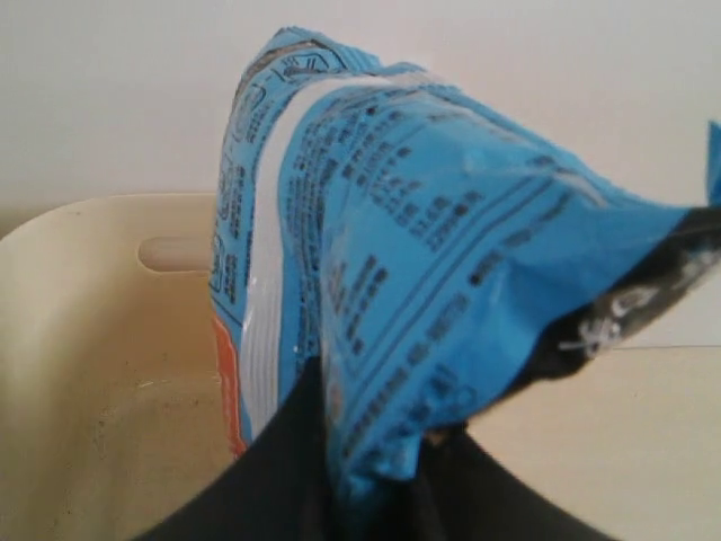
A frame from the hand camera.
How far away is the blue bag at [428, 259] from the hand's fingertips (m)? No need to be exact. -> 0.06 m.
